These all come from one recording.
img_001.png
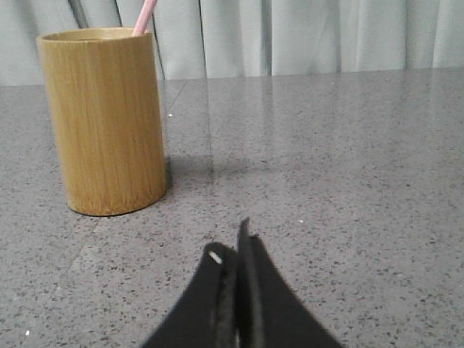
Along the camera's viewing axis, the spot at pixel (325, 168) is 41.4 centimetres out.
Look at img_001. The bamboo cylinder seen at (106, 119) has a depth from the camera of 32.3 centimetres.
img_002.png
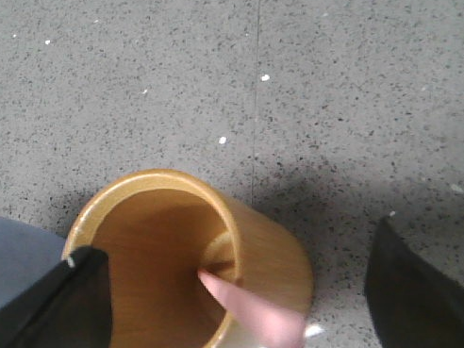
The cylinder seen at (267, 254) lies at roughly 19.9 centimetres from the camera.
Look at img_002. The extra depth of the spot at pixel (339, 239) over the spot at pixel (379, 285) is 18.2 centimetres.
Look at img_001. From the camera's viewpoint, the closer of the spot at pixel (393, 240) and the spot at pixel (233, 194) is the spot at pixel (393, 240).
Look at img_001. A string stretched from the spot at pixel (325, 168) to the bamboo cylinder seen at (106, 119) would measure 19.7 centimetres.
